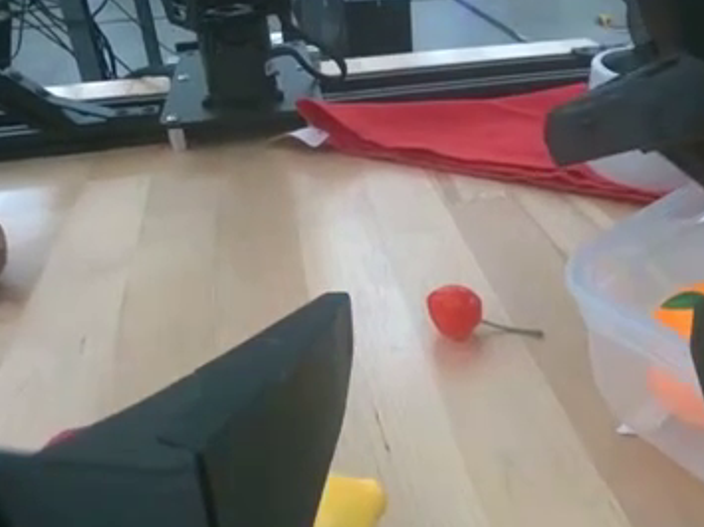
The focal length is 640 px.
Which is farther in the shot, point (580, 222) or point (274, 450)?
point (580, 222)

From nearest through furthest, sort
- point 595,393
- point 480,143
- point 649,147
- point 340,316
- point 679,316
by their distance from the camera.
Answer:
1. point 340,316
2. point 649,147
3. point 679,316
4. point 595,393
5. point 480,143

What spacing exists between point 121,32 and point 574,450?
8.696ft

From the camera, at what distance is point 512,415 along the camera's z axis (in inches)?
10.31

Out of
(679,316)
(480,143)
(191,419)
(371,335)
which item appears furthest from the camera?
(480,143)

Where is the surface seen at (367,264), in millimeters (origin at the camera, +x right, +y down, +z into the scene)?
(10, 0, 366)

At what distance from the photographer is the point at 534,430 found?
0.831 ft

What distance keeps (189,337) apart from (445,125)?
268mm

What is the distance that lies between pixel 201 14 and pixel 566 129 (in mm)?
359

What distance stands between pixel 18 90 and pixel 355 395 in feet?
1.27

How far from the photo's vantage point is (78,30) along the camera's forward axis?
1761 millimetres

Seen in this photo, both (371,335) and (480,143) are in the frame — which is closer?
(371,335)

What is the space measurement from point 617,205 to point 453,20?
3544 millimetres

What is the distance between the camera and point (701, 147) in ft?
0.78

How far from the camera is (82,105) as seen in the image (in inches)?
21.38

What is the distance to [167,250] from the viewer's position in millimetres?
400

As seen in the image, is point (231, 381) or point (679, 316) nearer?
point (231, 381)

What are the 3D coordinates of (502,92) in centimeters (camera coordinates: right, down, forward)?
(13.4, -15.3, 55.5)

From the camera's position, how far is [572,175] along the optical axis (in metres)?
0.42

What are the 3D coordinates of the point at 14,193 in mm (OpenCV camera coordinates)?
(-230, -50, 485)

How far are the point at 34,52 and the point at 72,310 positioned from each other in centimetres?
205.3

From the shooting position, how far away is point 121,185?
0.48m

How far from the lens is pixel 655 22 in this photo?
23.2 centimetres
